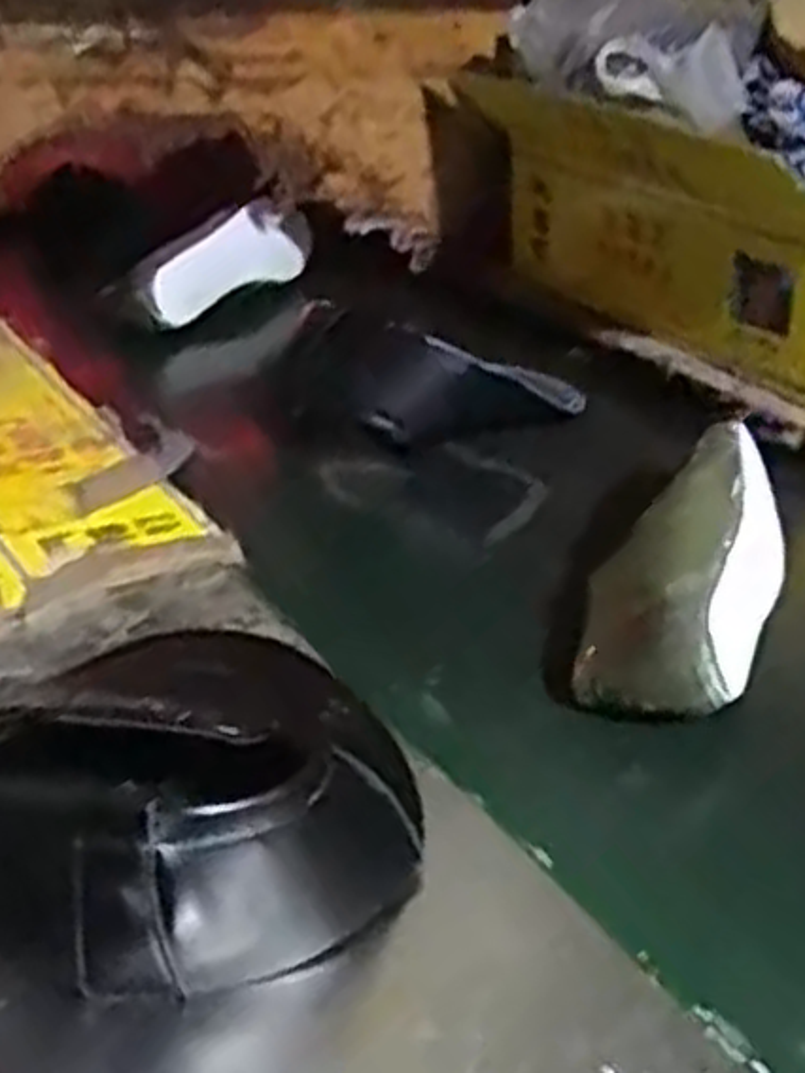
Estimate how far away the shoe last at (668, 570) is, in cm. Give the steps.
Edges: (743, 422), (637, 714)
True size ≈ 17.9 cm
Size in pixels = √((743 − 637)² + (714 − 422)²) = 311 px
Focal length ≈ 1280 px
Depth = focal length × true size ÷ size in pixels = 1280 × 17.9 ÷ 311 = 73.7 cm
